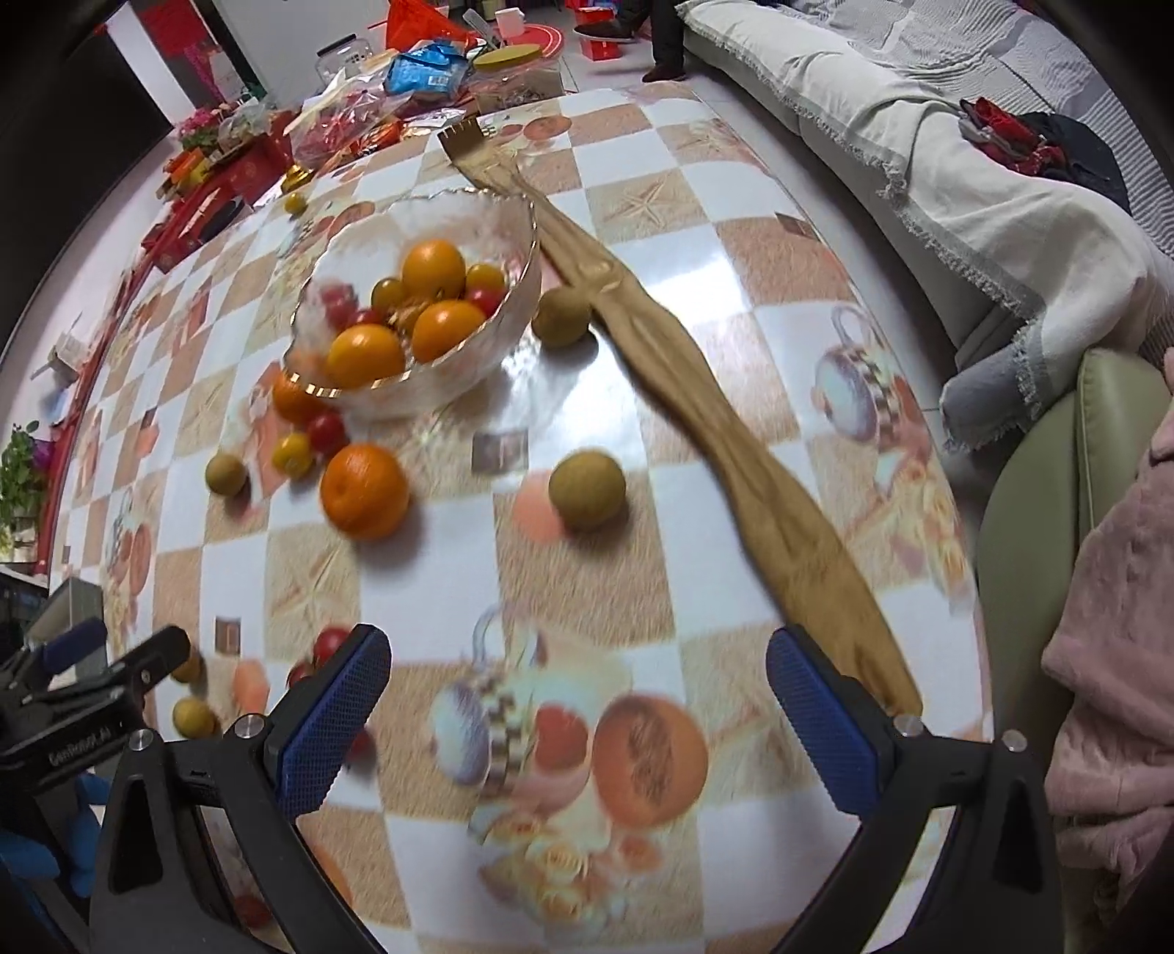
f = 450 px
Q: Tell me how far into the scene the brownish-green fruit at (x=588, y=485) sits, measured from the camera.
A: 152 millimetres.
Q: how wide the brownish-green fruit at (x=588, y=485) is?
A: 26 millimetres.
